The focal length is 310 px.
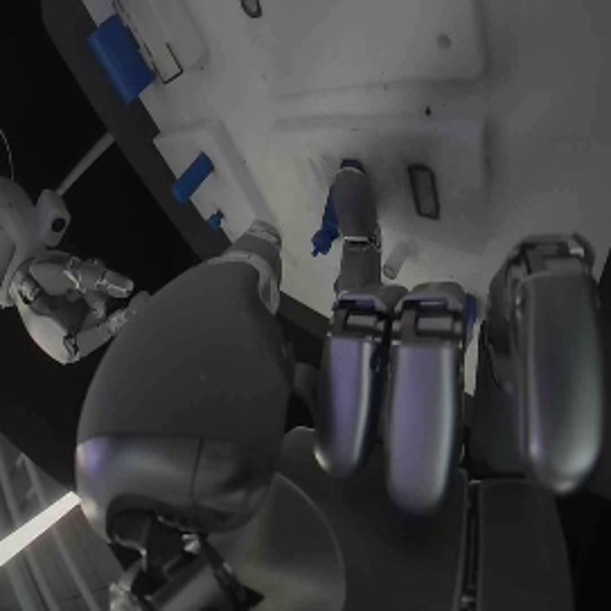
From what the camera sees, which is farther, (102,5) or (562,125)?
(102,5)

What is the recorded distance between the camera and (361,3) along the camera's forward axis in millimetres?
78

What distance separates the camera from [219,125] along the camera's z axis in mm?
206

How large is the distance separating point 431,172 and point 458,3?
0.06 meters

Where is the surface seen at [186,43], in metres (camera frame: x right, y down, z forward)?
(-0.072, -0.122, 0.146)

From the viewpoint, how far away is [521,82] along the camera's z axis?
0.227 ft

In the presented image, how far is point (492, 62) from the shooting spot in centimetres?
7.2

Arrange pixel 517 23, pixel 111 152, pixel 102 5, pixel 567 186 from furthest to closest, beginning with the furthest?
pixel 111 152
pixel 102 5
pixel 567 186
pixel 517 23

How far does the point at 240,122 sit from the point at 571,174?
19.0cm

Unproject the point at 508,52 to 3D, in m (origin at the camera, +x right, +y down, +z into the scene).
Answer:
(0.061, -0.058, 0.066)

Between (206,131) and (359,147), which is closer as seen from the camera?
(359,147)

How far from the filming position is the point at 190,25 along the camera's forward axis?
0.470 feet

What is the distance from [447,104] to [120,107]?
488 mm

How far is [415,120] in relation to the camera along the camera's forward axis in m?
0.10

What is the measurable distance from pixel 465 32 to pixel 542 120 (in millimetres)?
35

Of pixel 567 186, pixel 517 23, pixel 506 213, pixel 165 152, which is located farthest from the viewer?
pixel 165 152

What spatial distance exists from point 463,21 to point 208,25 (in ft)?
0.47

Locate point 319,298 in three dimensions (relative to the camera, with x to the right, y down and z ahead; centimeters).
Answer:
(1.4, -0.6, 32.2)

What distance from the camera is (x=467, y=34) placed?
6.5 cm

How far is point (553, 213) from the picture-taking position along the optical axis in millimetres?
90

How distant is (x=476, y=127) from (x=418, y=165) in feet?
0.09

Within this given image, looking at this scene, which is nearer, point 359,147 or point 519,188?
point 519,188

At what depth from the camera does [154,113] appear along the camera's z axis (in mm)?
276
